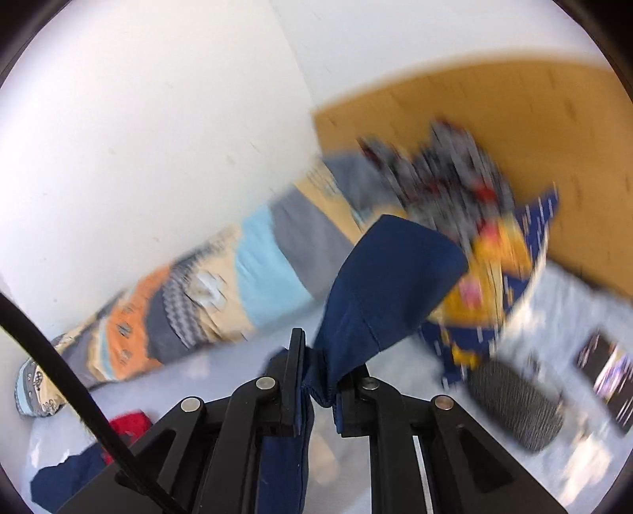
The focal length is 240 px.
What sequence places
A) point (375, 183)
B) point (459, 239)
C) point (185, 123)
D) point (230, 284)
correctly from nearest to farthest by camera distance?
point (459, 239)
point (375, 183)
point (230, 284)
point (185, 123)

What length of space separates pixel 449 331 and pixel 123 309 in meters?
0.80

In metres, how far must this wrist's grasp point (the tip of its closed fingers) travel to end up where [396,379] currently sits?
0.25

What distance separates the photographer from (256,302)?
0.50 meters

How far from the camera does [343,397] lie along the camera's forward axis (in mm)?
70

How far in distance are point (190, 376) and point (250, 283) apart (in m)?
0.26

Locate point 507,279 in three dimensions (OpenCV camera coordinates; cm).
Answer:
(27.7, 1.2, 26.7)

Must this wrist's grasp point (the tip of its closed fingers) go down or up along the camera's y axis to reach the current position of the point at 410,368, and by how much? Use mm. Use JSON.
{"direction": "down", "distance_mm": 108}

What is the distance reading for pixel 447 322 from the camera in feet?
1.01

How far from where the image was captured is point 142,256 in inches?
35.53

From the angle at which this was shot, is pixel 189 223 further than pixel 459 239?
Yes

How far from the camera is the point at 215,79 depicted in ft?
2.44

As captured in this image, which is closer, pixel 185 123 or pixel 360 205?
pixel 360 205

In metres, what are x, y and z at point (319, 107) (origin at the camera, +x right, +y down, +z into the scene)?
(0.029, -0.758, 0.946)

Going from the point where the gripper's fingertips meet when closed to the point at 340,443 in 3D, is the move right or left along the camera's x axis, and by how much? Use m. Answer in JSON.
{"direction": "right", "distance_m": 0.033}

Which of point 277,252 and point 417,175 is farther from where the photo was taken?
point 277,252

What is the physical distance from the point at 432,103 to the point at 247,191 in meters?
0.81

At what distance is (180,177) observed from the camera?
864 mm

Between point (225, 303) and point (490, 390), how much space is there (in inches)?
19.89

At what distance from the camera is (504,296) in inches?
10.45

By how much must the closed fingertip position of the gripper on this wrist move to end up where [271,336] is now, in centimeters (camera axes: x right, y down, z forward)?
(-8.7, 9.9, 36.1)

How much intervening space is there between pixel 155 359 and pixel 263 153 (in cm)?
89.9

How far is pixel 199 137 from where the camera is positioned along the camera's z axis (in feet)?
2.73

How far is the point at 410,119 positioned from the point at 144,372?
0.99 metres

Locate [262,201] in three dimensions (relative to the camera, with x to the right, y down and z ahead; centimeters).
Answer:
(-22.8, -31.7, 105.2)

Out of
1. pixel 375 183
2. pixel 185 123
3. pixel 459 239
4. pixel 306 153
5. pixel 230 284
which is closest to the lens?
pixel 459 239

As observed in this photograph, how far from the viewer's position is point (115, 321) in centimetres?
52.2
